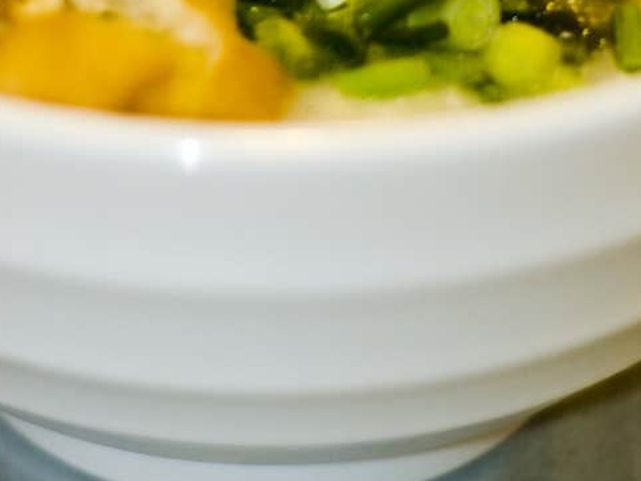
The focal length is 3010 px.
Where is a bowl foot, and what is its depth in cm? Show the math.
Pixel: (256, 477)
Endpoints: (4, 418), (506, 436)
Span in the image = sqrt((506 - 4)^2 + (436 - 418)^2) = 502 px
Actual span ≈ 6.6 cm
Depth = focal length * actual span / span in the image = 3010 * 6.6 / 502 = 39.6 cm
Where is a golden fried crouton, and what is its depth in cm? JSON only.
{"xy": [111, 68], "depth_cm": 34.3}
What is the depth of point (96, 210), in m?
0.331
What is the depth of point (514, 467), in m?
0.411
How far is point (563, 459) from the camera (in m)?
0.413
